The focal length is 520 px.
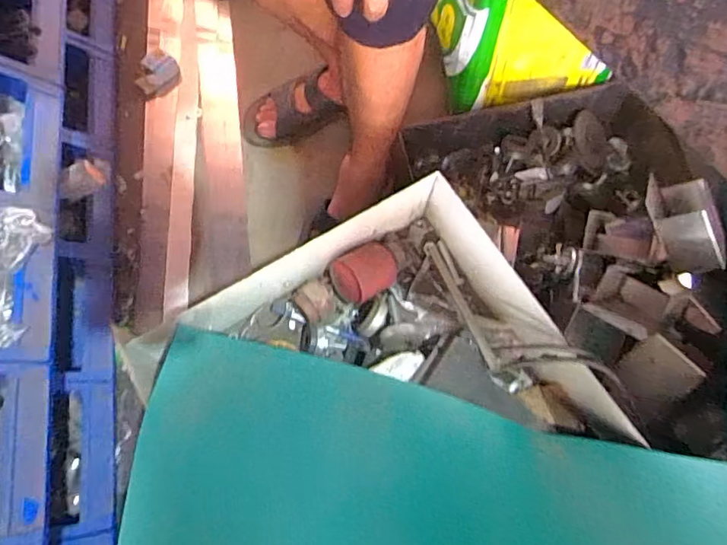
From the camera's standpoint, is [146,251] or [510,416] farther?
[146,251]

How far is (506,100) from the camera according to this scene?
0.867 m

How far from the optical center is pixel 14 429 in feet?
1.971

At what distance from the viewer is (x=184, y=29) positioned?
1.038 m

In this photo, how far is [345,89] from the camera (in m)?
0.676

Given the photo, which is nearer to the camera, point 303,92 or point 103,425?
point 103,425

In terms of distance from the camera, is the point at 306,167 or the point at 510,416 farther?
the point at 306,167

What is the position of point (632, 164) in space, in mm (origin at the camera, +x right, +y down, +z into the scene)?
(469, -189, 910)

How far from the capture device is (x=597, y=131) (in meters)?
0.922

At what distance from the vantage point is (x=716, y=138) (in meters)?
0.528

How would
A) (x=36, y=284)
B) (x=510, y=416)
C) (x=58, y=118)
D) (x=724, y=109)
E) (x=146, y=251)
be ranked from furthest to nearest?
(x=146, y=251) → (x=58, y=118) → (x=36, y=284) → (x=510, y=416) → (x=724, y=109)

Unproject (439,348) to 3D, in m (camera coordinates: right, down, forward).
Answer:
(0.091, 0.092, 0.629)

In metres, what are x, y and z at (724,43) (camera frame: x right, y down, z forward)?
(0.325, -0.206, 0.470)

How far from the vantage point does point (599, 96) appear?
87.9 centimetres

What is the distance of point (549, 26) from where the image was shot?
72.3 cm

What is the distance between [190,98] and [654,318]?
87.5 centimetres

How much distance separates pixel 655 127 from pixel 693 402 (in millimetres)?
447

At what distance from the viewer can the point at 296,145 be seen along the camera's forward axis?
3.157 ft

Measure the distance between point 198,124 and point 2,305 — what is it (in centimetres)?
49.0

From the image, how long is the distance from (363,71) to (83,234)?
0.551 metres

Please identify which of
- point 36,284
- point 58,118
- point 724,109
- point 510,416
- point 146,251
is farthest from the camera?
point 146,251

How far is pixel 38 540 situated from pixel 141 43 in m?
0.906

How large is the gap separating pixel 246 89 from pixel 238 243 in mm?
312
